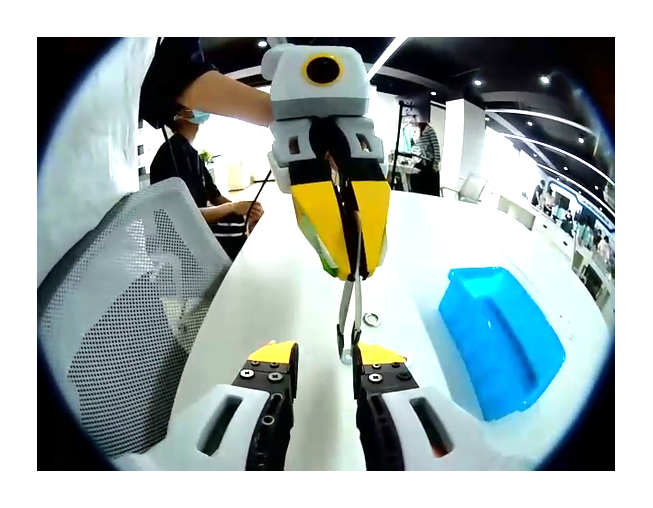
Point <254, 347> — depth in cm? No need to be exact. 15 centimetres.
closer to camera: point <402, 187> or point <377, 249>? Point <377, 249>.
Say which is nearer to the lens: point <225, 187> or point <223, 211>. Point <223, 211>.
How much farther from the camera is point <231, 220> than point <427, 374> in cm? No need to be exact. 64 centimetres.
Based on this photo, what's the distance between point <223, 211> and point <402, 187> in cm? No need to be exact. 208 centimetres.
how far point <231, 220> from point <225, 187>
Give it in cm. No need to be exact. 298 centimetres.
